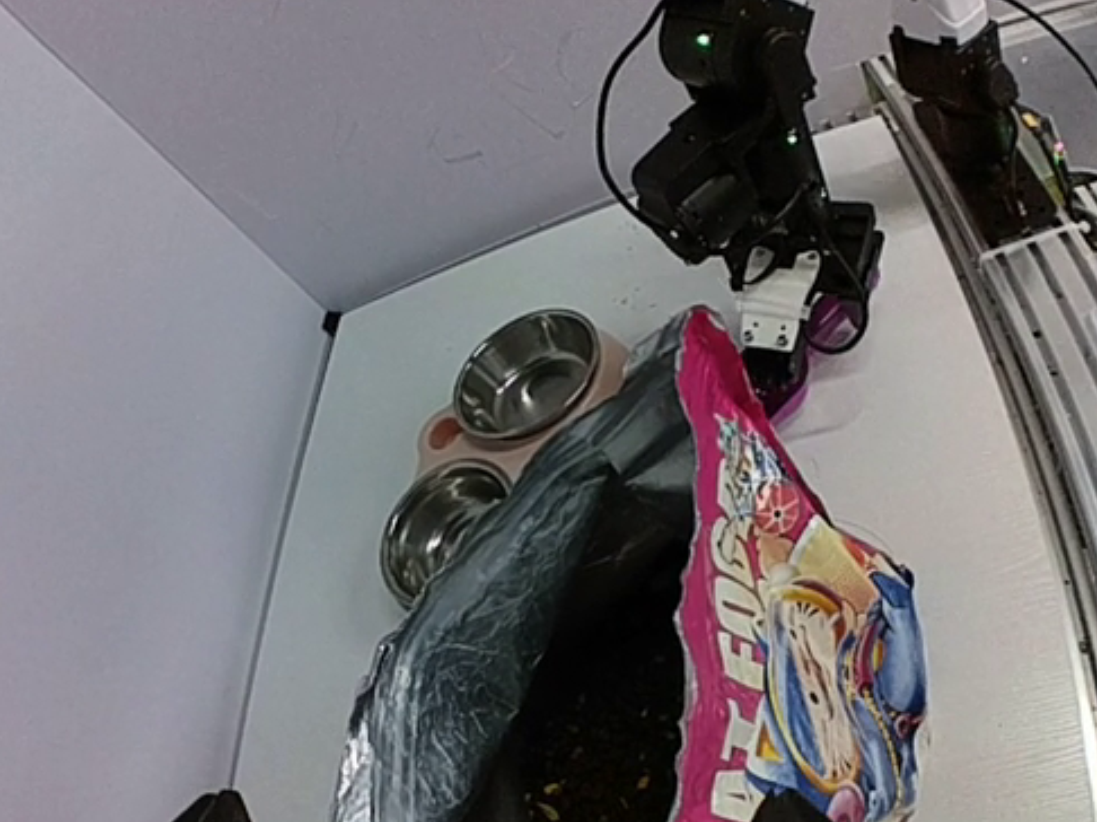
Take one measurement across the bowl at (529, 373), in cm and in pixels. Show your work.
Actual span ≈ 13.9 cm
Edge pixels: (460, 421), (595, 330)
Span in the image = sqrt((595 - 460)^2 + (421 - 330)^2) = 163 px
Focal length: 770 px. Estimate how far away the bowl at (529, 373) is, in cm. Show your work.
Distance = focal length * actual span / span in the image = 770 * 13.9 / 163 = 65.7 cm
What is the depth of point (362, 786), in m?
0.245
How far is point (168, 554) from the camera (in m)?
0.709
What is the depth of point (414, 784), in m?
0.256
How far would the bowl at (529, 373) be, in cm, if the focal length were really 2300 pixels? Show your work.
Distance = focal length * actual span / span in the image = 2300 * 13.9 / 163 = 196.1 cm
